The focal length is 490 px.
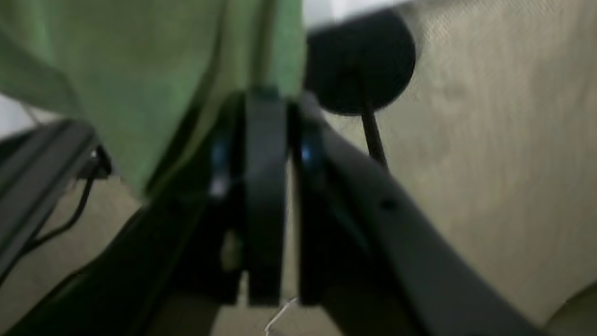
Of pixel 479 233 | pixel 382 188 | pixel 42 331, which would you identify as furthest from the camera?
pixel 479 233

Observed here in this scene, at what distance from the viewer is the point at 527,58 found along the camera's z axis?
35.50 inches

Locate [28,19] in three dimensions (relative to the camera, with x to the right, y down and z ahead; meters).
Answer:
(-0.071, -0.039, 0.126)

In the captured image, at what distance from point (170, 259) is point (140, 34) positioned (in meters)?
0.07

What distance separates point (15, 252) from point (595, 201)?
3.520 feet

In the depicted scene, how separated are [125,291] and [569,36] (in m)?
0.98

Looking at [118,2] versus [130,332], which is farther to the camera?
[118,2]

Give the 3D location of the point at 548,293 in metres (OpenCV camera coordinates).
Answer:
(0.577, 0.291, 1.163)

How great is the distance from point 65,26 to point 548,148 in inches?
40.71

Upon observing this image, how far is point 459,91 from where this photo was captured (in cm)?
93.6

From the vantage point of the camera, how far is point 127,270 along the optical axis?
7.0 cm

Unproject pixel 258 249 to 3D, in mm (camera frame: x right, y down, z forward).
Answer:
(-8, 16, 95)

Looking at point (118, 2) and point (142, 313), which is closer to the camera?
point (142, 313)

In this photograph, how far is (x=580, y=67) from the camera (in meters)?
0.91

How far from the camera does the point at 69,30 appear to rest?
12.1 cm

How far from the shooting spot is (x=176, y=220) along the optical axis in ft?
0.27

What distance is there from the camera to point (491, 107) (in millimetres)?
953

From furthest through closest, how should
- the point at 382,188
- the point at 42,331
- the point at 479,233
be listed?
the point at 479,233 > the point at 382,188 > the point at 42,331

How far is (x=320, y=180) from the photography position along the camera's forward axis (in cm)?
9.3

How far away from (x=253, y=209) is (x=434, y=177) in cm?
98.0

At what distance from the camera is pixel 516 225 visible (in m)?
1.08

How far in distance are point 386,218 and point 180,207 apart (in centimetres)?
3.5

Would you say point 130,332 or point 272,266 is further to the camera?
point 272,266
